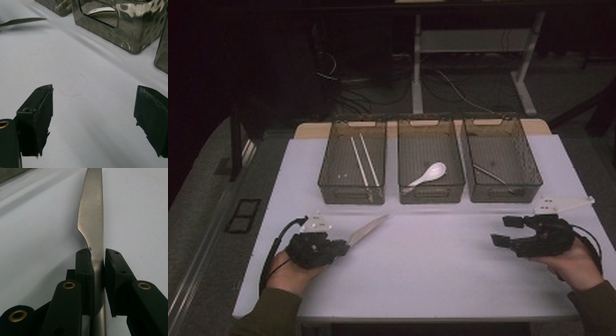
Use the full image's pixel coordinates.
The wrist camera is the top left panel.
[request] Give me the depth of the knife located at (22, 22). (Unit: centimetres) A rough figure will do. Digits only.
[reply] 34
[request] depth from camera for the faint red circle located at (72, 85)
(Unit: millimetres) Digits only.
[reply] 208
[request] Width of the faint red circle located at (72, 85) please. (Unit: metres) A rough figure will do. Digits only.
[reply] 0.04
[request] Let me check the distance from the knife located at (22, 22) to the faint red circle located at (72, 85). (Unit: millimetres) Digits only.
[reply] 231
